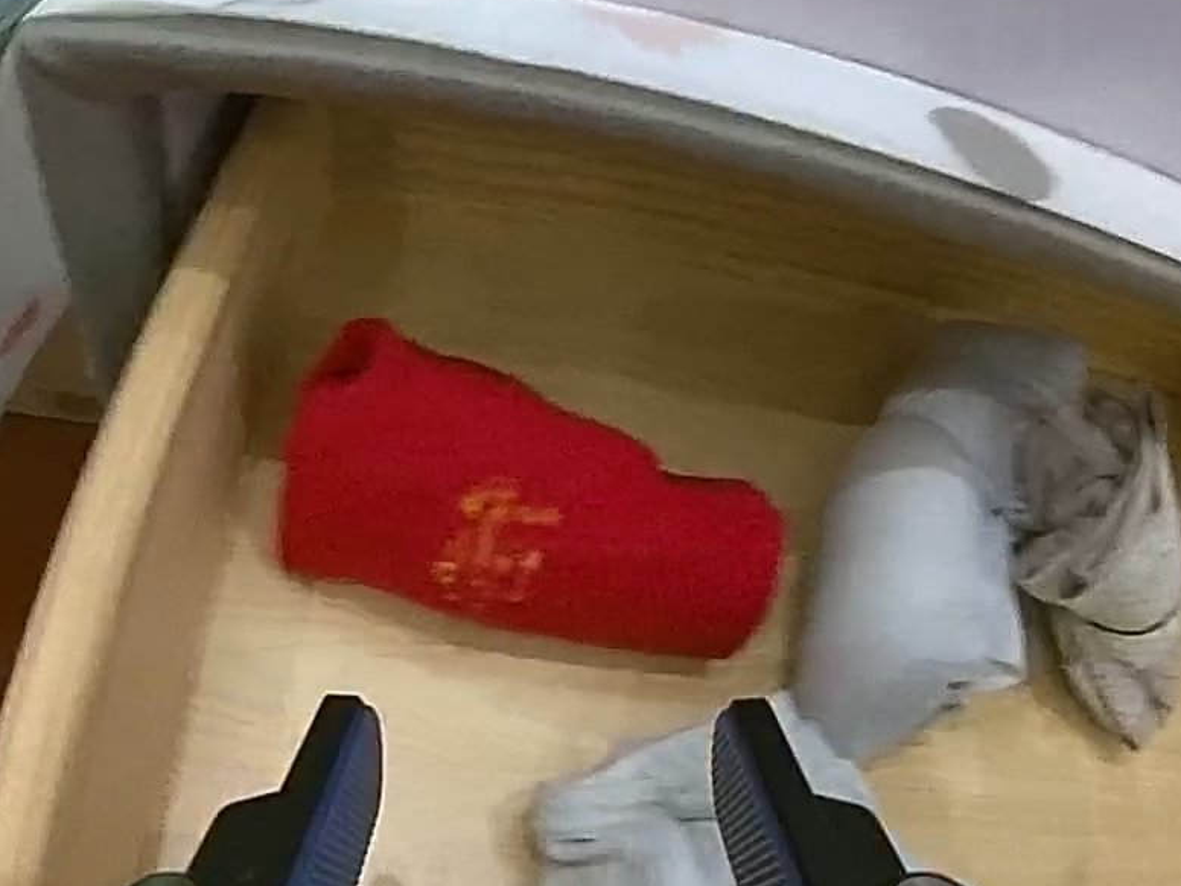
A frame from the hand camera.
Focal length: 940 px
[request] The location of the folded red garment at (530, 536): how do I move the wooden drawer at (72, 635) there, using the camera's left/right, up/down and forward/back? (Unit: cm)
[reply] right 8.1, up 1.4, forward 6.3
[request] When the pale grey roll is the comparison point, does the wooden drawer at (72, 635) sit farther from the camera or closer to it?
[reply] closer
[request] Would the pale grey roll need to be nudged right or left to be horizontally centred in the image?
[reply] left
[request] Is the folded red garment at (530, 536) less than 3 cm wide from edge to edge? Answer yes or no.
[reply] No.
